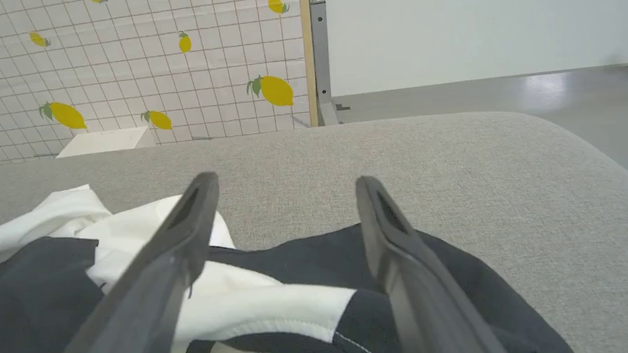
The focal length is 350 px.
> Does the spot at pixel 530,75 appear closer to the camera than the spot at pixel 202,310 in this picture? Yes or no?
No.
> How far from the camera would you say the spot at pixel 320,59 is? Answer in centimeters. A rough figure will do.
102 centimeters.
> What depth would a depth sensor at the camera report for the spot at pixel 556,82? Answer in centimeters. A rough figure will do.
125 centimeters.
